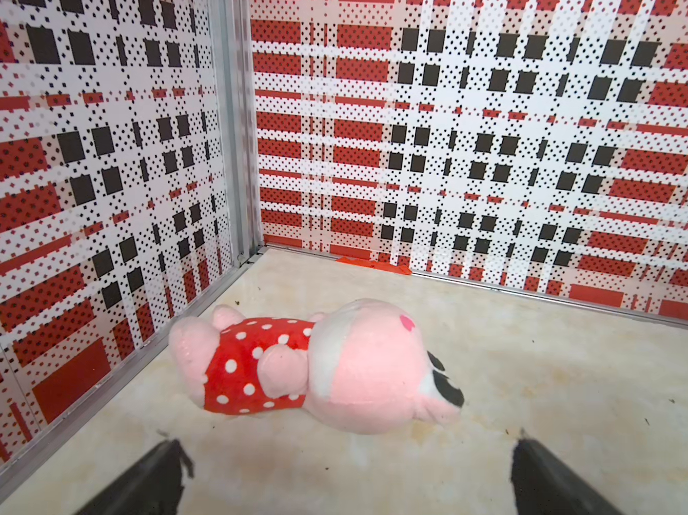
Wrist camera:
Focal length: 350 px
What forward advance puts the fingertips level with the pink plush toy? [centimeters] A rough figure will do. Say it as you would aloud.
eleven centimetres
